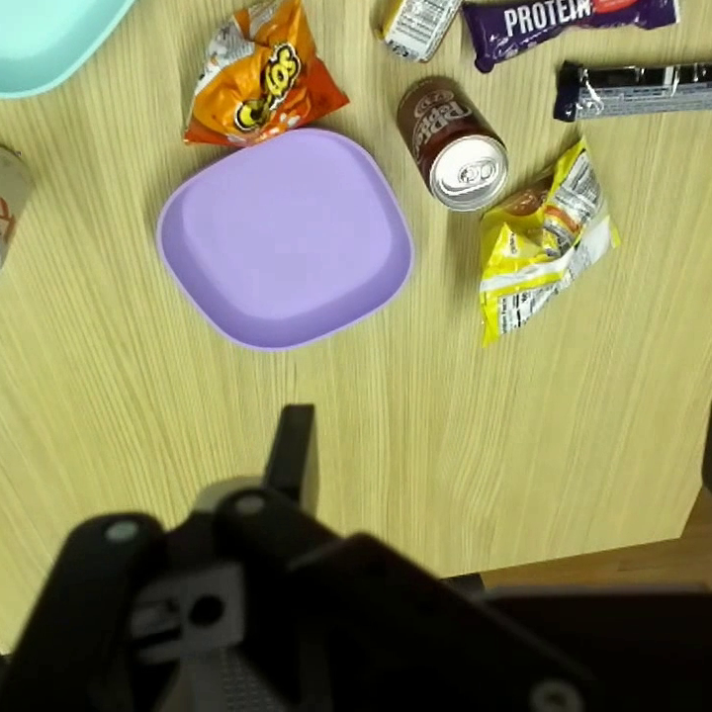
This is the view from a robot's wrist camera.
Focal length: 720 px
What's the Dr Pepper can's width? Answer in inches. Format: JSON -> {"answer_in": 2.1}
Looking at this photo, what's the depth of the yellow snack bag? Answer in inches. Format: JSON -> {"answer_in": 22.8}
